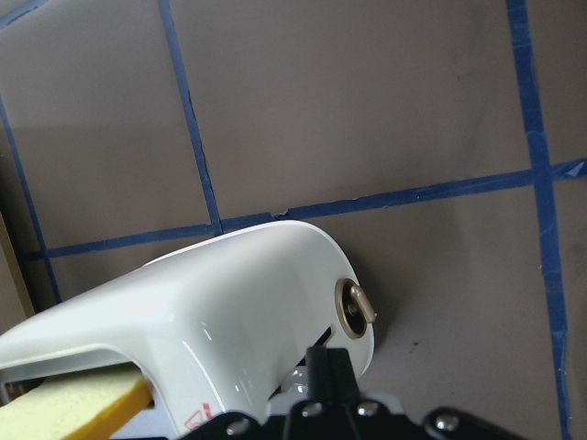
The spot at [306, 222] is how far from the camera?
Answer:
Maybe 12.9 inches.
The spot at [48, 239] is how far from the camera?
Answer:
Maybe 18.3 inches.
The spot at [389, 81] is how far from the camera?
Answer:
Maybe 11.0 inches.
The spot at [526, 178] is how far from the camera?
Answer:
Maybe 10.2 inches.
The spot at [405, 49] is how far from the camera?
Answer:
Maybe 10.6 inches.
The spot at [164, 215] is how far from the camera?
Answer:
Maybe 15.2 inches.
